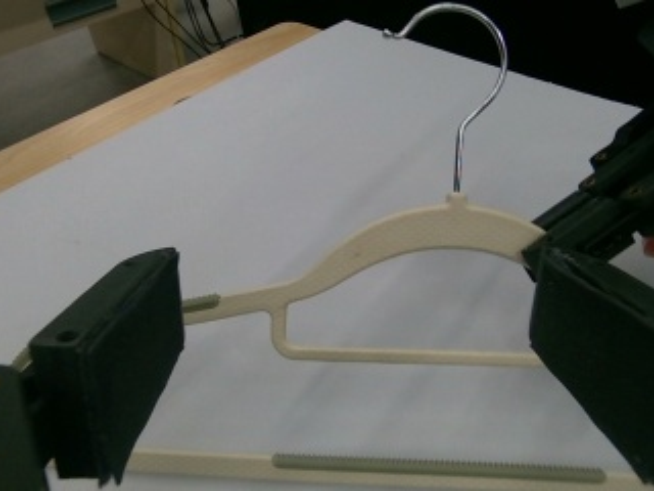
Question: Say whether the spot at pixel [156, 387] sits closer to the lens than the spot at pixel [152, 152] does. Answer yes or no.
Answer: Yes

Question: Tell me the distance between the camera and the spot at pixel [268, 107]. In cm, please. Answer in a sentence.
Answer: The camera is 43.0 centimeters from the spot at pixel [268, 107].

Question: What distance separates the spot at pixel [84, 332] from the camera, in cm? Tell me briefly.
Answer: 6.6 centimeters or so.

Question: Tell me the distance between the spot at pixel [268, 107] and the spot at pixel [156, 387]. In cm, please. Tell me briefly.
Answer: Close to 38.1 centimeters.

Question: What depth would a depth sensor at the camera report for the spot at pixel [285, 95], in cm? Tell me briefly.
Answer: 44.7 centimeters or so.

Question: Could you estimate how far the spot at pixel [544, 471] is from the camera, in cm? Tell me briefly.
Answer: 20.2 centimeters, roughly.

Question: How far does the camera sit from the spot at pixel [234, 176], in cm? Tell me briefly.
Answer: Estimated at 35.7 centimeters.

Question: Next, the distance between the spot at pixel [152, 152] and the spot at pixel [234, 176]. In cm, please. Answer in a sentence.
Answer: The distance is about 8.2 centimeters.

